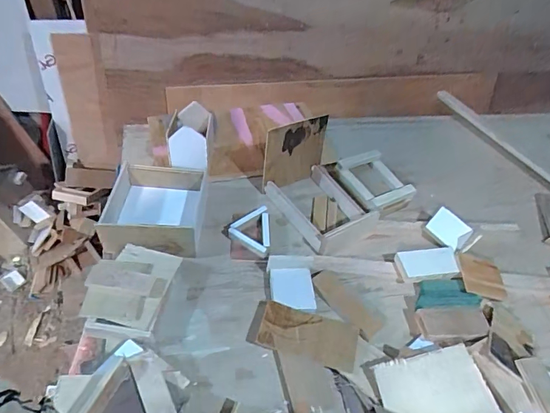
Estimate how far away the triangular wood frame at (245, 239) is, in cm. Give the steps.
Edge pixels: (262, 205), (262, 258)
True size: about 8.7 cm
Size in the image = 258 - 205 = 53 px
Focal length: about 410 px
Distance from the camera = focal length * true size / size in the image = 410 * 8.7 / 53 = 67.3 cm
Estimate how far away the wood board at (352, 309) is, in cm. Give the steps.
Edge pixels: (314, 275), (378, 330)
True size: about 12.7 cm
Size in the image = sqrt((378 - 314)^2 + (330 - 275)^2) = 84 px
Distance from the camera = focal length * true size / size in the image = 410 * 12.7 / 84 = 62.0 cm
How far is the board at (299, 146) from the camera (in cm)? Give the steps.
Edge pixels: (327, 115), (263, 187)
True size: about 17.6 cm
Size in the image = sqrt((327 - 263)^2 + (187 - 115)^2) = 96 px
Distance from the camera = focal length * true size / size in the image = 410 * 17.6 / 96 = 75.2 cm
